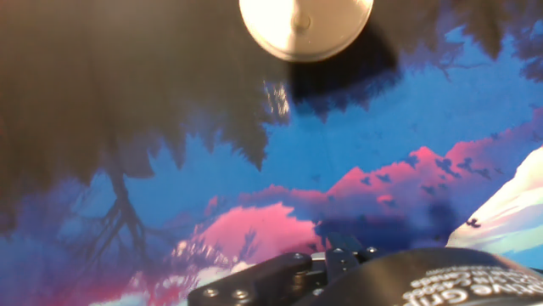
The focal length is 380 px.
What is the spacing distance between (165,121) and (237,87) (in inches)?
3.54

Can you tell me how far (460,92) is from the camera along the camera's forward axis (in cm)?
42.0

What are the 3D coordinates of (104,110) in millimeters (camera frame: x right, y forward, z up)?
(-194, 435, 50)

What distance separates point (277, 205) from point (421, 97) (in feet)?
0.647

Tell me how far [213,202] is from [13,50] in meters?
0.286

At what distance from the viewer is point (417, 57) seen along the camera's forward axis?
0.421m

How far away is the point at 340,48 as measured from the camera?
1.352 feet

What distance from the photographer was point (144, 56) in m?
0.432

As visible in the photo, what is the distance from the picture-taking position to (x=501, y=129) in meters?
0.419

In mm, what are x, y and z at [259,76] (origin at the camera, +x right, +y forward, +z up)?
(-20, 428, 87)

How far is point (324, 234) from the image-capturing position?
1.402 ft

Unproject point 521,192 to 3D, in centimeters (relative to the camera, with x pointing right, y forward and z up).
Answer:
(26.6, 42.0, -4.1)

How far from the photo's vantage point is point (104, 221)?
0.436 metres

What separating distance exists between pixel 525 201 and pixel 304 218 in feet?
0.792

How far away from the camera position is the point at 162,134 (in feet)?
1.420

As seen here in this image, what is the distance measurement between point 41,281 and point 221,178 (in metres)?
0.237

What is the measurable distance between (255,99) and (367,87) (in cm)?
12.5

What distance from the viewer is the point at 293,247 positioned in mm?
428
